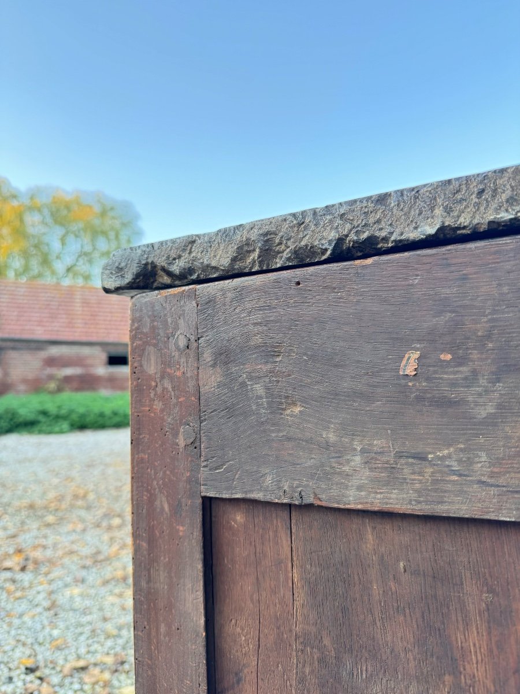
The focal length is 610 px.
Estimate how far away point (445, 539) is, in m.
0.436
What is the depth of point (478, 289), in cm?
42.1
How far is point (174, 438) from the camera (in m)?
0.516
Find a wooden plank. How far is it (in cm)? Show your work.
Position in the image: (166, 496)
Endpoints: (163, 294), (169, 693)
Size in pixels = √((169 − 163)² + (693 − 294)²) = 399 px
Real size ≈ 34.0 cm
Distance from the camera = focal length × real size ÷ size in pixels = 610 × 34.0 ÷ 399 = 52.0 cm
